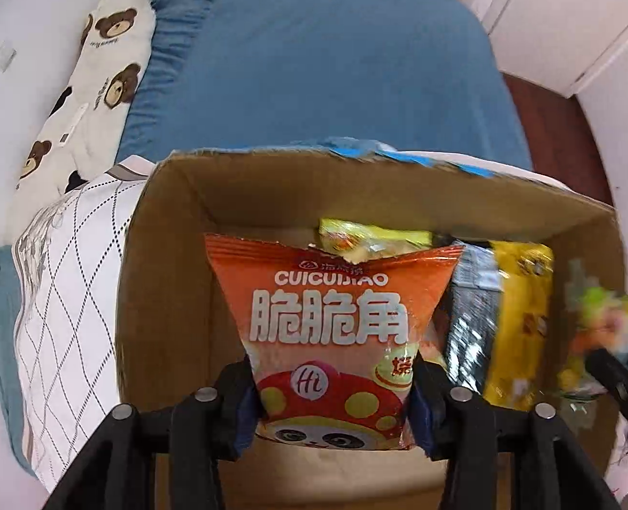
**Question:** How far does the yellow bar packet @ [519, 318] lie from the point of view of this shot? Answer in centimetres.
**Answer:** roughly 19 centimetres

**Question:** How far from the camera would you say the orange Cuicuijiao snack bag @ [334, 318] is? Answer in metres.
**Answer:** roughly 0.08 metres

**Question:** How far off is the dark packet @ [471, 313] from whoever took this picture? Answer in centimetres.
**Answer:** roughly 20 centimetres

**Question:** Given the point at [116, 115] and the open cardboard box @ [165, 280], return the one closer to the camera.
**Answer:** the open cardboard box @ [165, 280]

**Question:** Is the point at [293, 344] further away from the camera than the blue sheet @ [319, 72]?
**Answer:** nope

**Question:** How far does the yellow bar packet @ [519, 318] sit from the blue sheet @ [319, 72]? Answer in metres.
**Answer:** roughly 0.76 metres

